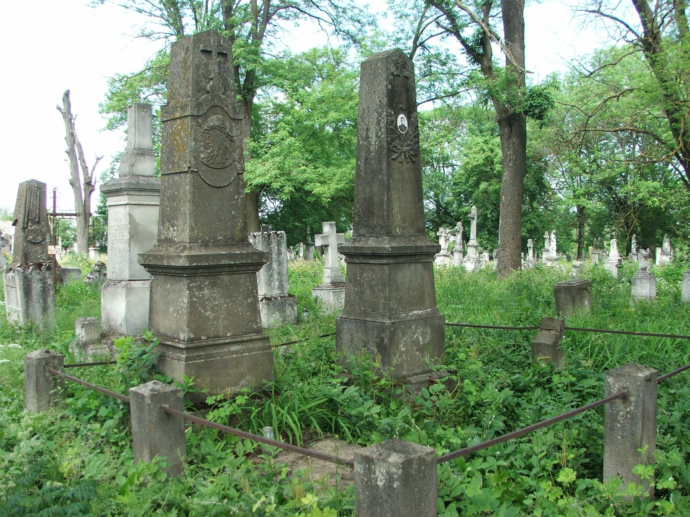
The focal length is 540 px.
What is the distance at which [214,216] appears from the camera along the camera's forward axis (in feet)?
15.4

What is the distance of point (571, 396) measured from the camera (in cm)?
475

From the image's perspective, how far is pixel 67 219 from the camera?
5500 centimetres

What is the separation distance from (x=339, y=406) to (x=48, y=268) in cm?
731

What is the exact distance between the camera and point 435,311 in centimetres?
575

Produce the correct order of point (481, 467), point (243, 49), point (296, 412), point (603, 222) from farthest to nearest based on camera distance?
point (603, 222)
point (243, 49)
point (296, 412)
point (481, 467)

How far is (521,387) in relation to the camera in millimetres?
5320

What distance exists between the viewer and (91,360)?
622cm

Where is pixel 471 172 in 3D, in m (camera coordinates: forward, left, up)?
(35.12, -8.25, 5.63)

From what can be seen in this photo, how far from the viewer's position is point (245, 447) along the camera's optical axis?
3.79 meters

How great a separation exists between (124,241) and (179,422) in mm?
4850

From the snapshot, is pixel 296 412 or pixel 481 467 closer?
pixel 481 467

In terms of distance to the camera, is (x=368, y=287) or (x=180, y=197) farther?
(x=368, y=287)

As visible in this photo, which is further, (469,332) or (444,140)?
(444,140)

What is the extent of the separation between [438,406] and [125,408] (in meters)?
2.53

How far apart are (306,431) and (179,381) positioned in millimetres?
1110

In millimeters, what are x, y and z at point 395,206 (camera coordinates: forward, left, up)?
(5551, -524, 537)

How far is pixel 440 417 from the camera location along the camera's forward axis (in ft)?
15.0

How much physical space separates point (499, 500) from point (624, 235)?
31058 mm

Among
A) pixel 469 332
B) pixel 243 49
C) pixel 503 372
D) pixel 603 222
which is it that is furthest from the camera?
pixel 603 222

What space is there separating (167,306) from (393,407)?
7.02ft

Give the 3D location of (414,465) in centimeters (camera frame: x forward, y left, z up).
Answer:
(230, -30, -89)

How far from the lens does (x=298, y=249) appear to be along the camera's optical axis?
27188 mm
